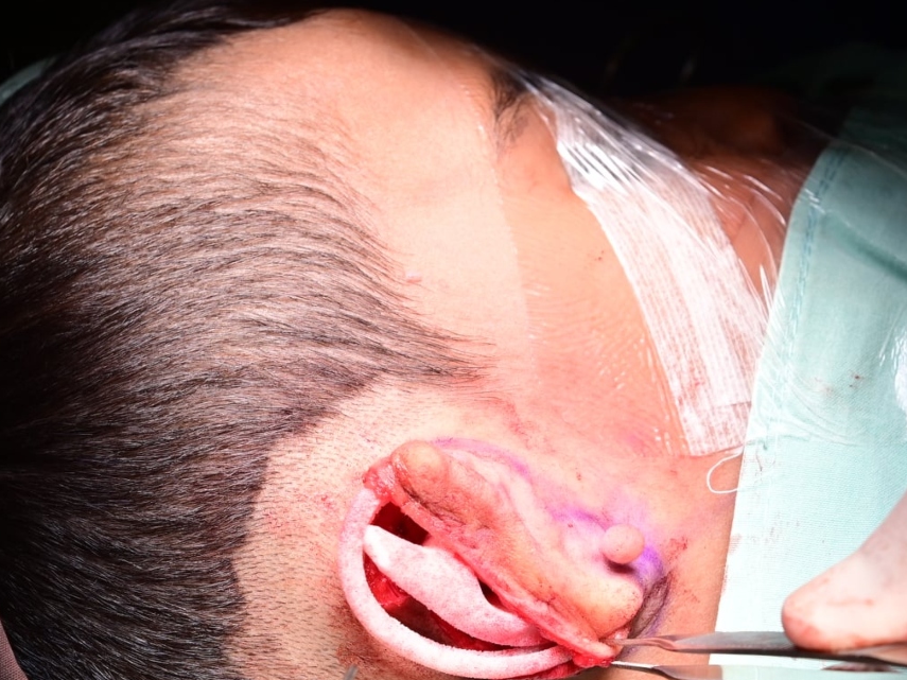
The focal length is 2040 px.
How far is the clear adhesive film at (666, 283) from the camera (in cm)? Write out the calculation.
Edges: (546, 79), (714, 454)
Real size: about 8.3 cm
Size in the image = sqrt((714 - 546)^2 + (454 - 79)^2) = 411 px
Distance = focal length * real size / size in the image = 2040 * 8.3 / 411 = 41.2 cm
